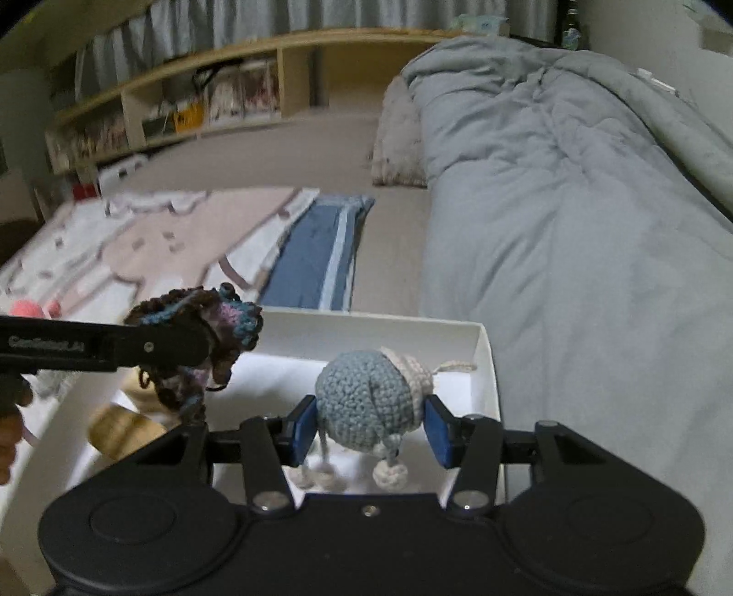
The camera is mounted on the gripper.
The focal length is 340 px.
Input: Does point (580, 168) lie beyond 18 centimetres of the camera? Yes or no?
Output: Yes.
Input: What distance is point (188, 170) from the camera at, in centimeters? Tell me briefly.
Output: Maybe 69.8 centimetres.
Input: I want the one farther from the camera, point (287, 320) or point (434, 471). Tell me briefly.
Output: Point (287, 320), I'd say.
Input: Need depth of point (522, 123) from the camera. Measure in centimeters. Tell me briefly.
Output: Looks like 40.1 centimetres.
Input: If you measured from the camera, would point (158, 416) or point (310, 176) be closer? Tell me briefly.
Output: Closer: point (158, 416)
